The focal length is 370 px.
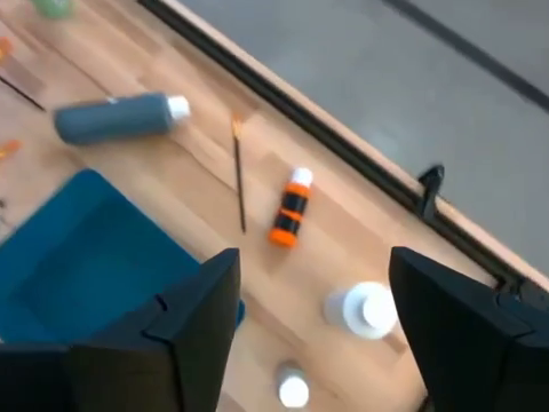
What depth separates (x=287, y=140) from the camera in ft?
1.689

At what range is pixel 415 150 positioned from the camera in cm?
145.3

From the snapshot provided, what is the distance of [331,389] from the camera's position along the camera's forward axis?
16.98 inches

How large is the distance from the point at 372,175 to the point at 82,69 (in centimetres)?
44.0

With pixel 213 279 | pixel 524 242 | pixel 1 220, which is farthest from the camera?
pixel 524 242

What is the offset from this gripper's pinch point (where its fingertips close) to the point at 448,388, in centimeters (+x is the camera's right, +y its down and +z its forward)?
(2.2, 2.1, -3.2)

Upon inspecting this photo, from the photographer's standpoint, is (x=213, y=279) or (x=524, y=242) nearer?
(x=213, y=279)

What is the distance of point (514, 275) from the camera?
453 mm

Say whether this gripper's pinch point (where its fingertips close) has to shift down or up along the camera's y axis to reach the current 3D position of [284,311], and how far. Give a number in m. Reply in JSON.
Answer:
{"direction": "down", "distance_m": 0.111}

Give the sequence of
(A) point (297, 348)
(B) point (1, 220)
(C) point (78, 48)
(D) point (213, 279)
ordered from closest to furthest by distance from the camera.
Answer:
(D) point (213, 279), (A) point (297, 348), (B) point (1, 220), (C) point (78, 48)

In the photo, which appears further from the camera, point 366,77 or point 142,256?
point 366,77

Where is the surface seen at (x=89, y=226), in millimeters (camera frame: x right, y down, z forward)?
(-234, 25, 481)

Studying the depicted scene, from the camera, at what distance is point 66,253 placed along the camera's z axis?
1.547 feet

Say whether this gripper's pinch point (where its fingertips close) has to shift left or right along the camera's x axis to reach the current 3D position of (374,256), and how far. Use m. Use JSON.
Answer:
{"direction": "right", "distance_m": 0.113}

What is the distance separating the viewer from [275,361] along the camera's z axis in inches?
17.30

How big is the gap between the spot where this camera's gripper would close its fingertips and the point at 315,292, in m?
0.365

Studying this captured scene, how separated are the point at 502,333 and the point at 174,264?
0.442m

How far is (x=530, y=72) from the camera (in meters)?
1.560

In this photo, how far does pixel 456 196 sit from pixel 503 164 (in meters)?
0.253

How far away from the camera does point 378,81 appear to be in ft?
5.050

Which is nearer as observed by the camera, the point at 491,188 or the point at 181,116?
the point at 181,116

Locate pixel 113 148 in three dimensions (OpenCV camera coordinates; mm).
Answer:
(-217, -78, 511)

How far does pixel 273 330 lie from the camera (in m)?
0.449

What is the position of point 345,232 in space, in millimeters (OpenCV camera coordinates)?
(93, 35, 481)

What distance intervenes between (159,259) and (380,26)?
5.116 feet

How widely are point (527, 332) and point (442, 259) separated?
45.0cm

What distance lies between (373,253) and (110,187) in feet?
1.095
